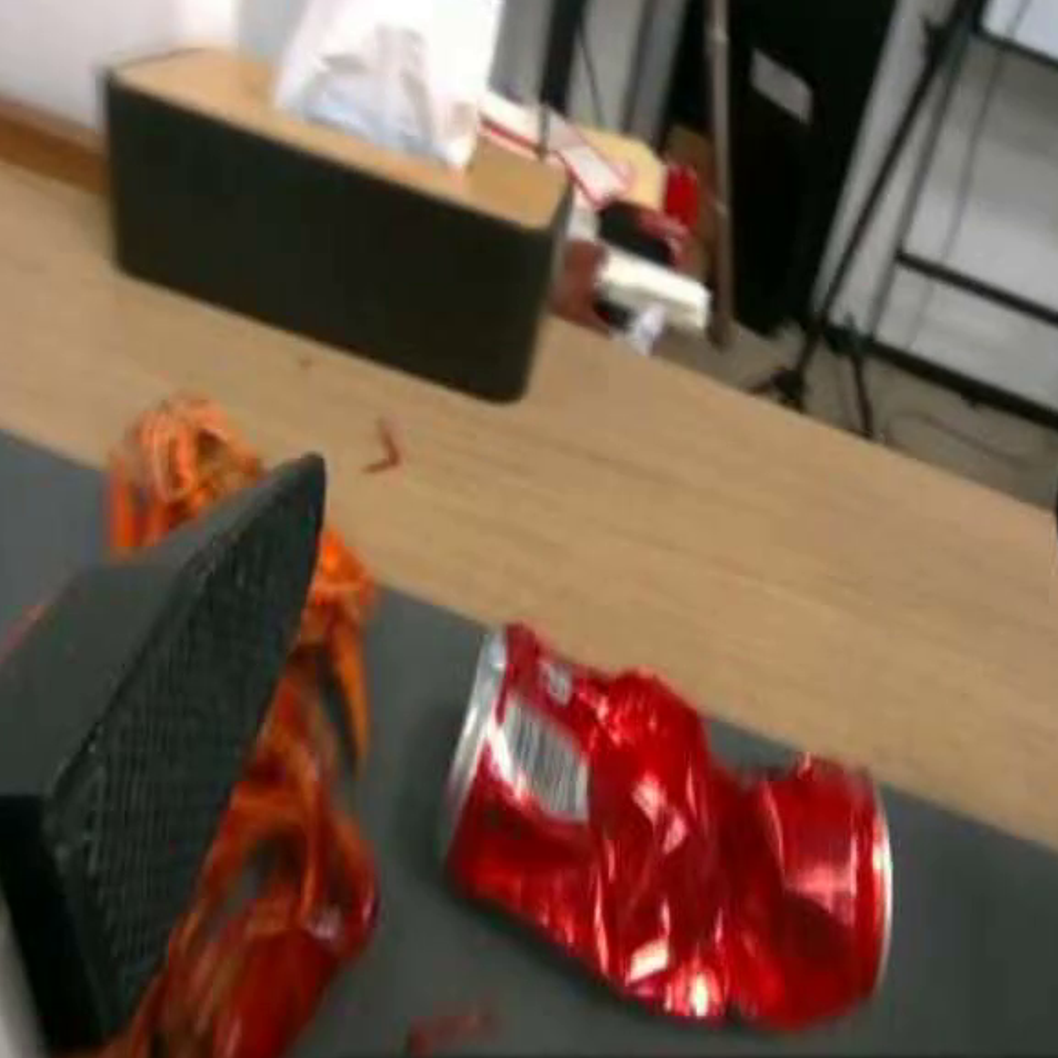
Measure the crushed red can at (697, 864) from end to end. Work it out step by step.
Physical span ~ 12.6 cm
Opposite edges: (456, 754), (886, 951)
Apparent span = sqrt((886 - 456)**2 + (951 - 754)**2) = 473 px
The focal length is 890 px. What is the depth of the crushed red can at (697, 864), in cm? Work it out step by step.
Depth = focal length * physical span / apparent span = 890 * 12.6 / 473 = 23.7 cm
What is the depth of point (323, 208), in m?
0.43
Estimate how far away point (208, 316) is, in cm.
45.0
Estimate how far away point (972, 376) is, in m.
2.55
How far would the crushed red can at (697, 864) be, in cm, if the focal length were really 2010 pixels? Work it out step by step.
Depth = focal length * physical span / apparent span = 2010 * 12.6 / 473 = 53.5 cm
